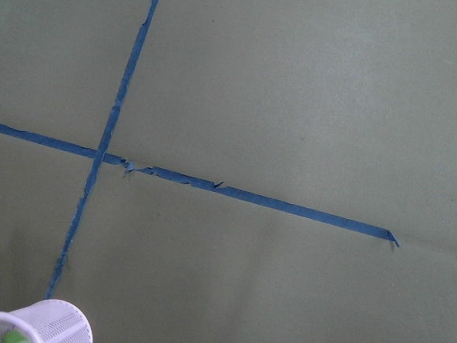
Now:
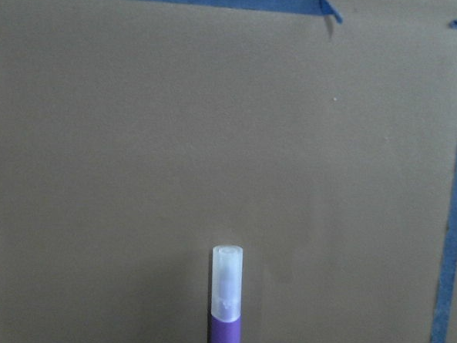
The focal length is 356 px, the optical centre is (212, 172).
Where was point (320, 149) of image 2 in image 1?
[382, 311]
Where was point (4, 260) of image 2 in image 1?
[201, 332]
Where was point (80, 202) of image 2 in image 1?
[248, 309]
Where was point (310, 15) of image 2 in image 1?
[382, 239]
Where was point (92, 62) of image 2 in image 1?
[270, 240]
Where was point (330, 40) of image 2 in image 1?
[392, 253]
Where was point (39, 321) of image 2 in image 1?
out of view
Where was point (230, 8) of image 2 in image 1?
[342, 228]
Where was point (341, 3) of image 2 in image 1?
[399, 236]
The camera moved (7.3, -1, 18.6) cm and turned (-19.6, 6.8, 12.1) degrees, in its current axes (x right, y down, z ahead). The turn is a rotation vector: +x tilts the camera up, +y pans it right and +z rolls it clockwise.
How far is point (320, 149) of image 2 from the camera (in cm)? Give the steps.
In image 1: (382, 311)
Lens distortion: small
Corrected for the turn = (382, 311) rotated by (19.6, -6.8, -12.1) degrees = (336, 150)
Disparity in x = 336 - 320 = 16 px
Pixels from centre = 336 - 212 = 124 px
Depth = (focal length * move right - pixels from centre * move ahead) / disparity = (356 * 7.3 - 124 * 18.6) / 16 = (2598.8 - 2306.4) / 16 = 292.4 / 16 = 18.3 cm
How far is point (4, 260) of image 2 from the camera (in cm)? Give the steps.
In image 1: (201, 332)
Lens distortion: small
Corrected for the turn = (201, 332) rotated by (19.6, -6.8, -12.1) degrees = (180, 205)
Disparity in x = 180 - 4 = 176 px
Pixels from centre = 180 - 212 = -32 px
Depth = (focal length * move right - pixels from centre * move ahead) / disparity = (356 * 7.3 - (-32) * 18.6) / 176 = (2598.8 - (-595.2)) / 176 = 3194 / 176 = 18.1 cm
